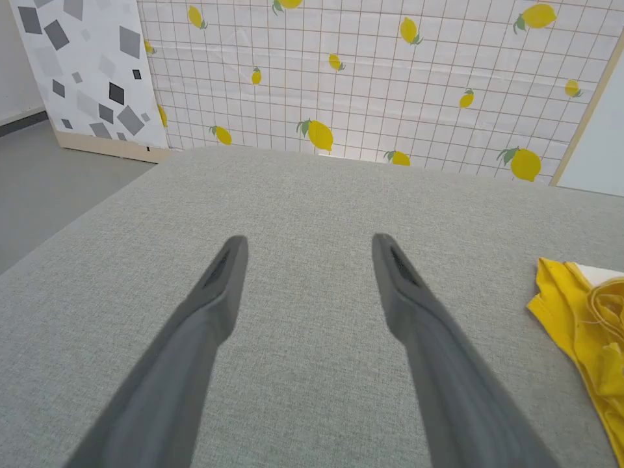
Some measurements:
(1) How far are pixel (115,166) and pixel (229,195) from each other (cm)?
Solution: Approx. 106.7 centimetres.
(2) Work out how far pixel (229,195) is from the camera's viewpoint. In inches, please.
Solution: Approx. 14.5 inches.
